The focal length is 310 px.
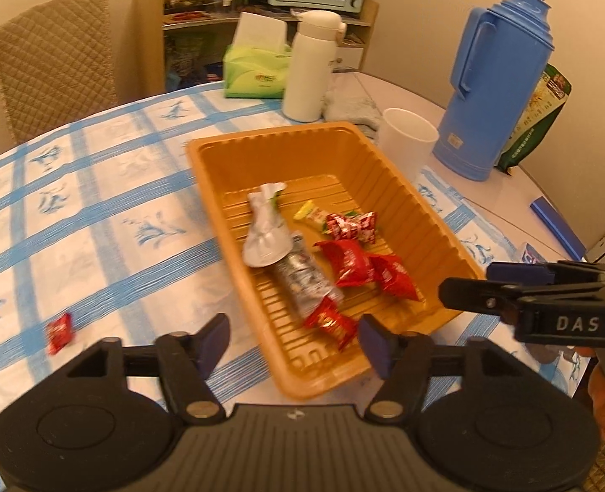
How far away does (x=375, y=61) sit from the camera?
1.184 metres

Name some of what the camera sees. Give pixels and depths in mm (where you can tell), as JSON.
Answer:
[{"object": "small red candy", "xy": [330, 322], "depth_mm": 258}, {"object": "orange tray", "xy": [391, 175], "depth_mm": 335}, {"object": "checked tablecloth", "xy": [93, 213], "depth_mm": 303}, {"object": "clear silver wrapper", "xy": [303, 278]}, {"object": "tall blue jug", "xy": [496, 78], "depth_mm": 362}, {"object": "green tissue pack", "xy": [257, 74], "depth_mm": 479}]

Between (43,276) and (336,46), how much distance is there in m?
0.486

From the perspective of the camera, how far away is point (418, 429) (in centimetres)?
5.3

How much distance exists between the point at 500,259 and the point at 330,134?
0.290 m

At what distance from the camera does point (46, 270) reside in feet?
0.813

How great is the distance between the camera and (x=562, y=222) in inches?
18.34

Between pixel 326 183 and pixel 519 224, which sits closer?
pixel 326 183

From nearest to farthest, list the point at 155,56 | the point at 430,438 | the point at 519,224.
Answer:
the point at 430,438, the point at 519,224, the point at 155,56

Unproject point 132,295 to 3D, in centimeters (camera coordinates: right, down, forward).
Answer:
(-15.7, 4.6, 25.8)

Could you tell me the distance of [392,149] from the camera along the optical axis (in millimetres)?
384

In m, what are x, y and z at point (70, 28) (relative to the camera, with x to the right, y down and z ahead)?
(-0.733, -0.690, 0.596)

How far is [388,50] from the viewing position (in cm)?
110.0

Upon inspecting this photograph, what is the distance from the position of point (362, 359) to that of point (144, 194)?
29.8 cm

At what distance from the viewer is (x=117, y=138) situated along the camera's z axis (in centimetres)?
39.2

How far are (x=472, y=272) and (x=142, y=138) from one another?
1.503 ft

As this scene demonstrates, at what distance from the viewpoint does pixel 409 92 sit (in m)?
0.700

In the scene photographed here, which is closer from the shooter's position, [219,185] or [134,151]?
[219,185]
